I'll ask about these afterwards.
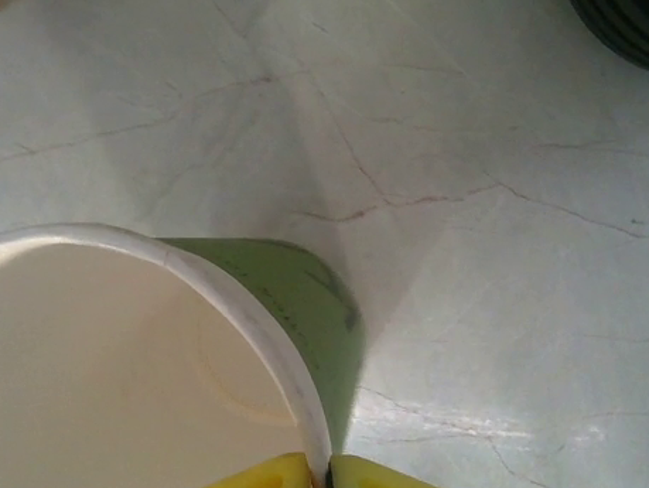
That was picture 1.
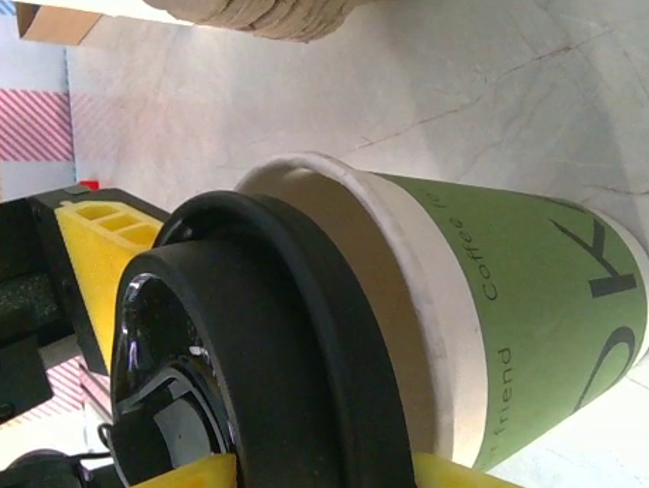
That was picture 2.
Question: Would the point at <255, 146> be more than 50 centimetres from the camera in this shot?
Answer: No.

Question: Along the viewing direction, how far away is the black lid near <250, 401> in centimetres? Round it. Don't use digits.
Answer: Seven centimetres.

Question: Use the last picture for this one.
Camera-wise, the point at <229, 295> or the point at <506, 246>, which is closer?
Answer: The point at <229, 295>.

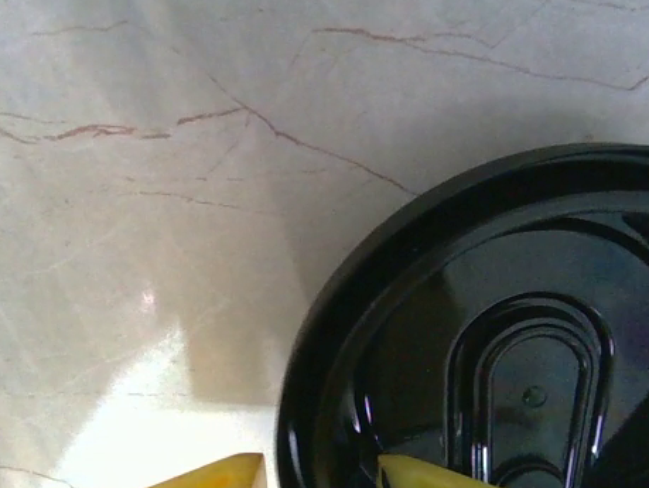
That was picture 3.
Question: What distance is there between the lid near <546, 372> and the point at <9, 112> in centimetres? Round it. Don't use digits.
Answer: Ten centimetres.

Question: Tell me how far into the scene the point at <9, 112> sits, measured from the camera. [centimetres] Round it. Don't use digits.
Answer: Eight centimetres.

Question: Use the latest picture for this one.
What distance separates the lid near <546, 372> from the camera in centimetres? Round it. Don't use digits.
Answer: Ten centimetres.

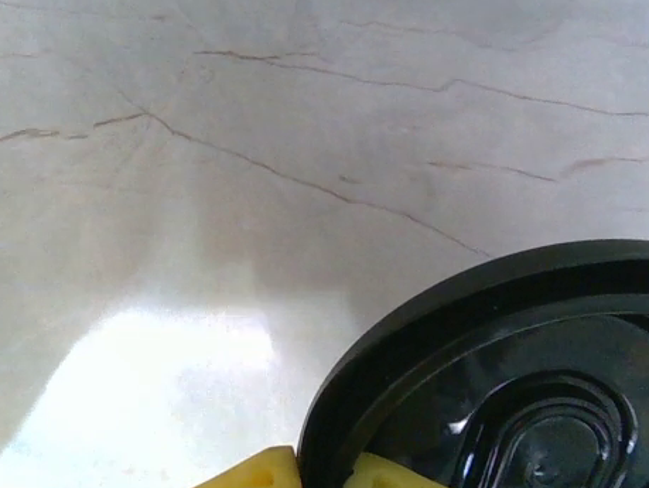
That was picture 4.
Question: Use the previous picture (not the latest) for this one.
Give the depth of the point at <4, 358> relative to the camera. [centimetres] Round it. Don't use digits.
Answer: Nine centimetres.

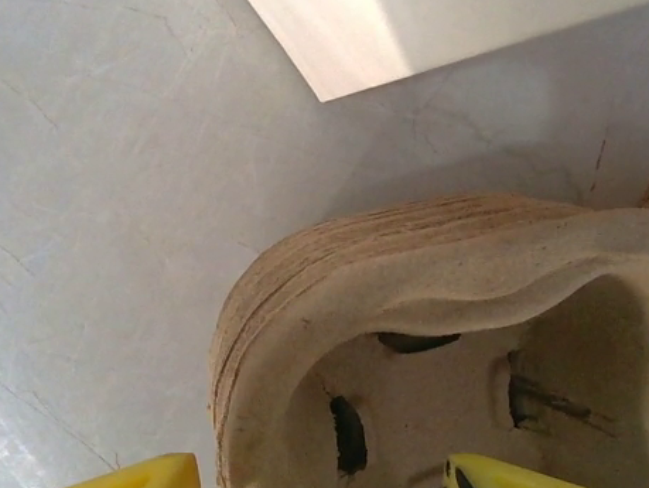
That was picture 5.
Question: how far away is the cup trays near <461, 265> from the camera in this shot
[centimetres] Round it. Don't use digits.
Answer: Nine centimetres.

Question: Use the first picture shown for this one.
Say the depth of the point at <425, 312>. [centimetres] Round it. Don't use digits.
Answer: Nineteen centimetres.

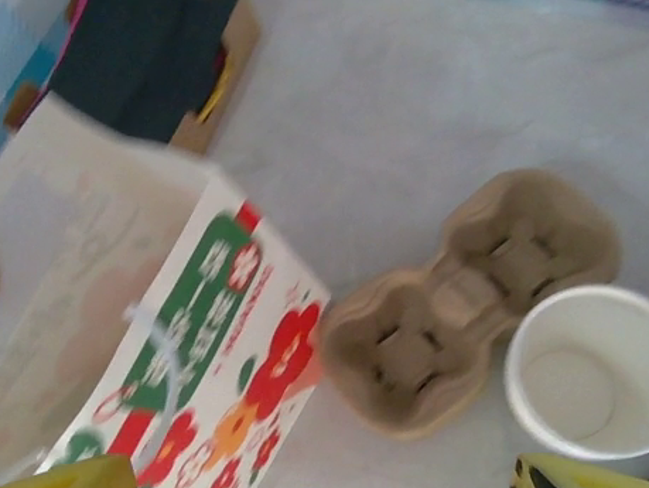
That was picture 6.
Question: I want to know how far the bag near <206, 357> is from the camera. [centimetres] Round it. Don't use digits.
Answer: Twenty-eight centimetres.

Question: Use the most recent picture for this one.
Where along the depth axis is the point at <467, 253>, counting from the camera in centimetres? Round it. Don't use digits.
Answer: Forty-one centimetres.

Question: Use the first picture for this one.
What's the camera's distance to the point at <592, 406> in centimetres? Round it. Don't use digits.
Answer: Eighteen centimetres.

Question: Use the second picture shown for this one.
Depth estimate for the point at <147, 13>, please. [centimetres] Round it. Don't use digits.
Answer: Thirty-six centimetres.

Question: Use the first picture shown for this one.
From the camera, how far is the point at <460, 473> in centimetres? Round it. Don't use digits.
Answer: Nineteen centimetres.

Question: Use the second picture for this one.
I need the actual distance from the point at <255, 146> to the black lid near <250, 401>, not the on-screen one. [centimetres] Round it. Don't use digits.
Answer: Twenty-eight centimetres.

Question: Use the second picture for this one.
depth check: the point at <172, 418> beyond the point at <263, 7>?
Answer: No.

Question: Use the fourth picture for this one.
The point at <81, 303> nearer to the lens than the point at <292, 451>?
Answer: No.

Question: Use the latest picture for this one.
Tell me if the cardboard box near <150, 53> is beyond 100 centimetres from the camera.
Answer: No.

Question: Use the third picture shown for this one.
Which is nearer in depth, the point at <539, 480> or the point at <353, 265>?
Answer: The point at <353, 265>.

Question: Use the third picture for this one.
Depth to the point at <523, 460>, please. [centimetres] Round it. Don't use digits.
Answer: Ten centimetres.

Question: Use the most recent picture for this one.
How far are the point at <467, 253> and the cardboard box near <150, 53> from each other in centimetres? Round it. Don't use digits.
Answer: Thirty-eight centimetres.

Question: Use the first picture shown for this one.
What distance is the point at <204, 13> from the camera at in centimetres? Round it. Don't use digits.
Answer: Nineteen centimetres.

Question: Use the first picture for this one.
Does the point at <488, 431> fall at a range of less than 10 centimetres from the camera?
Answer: No.

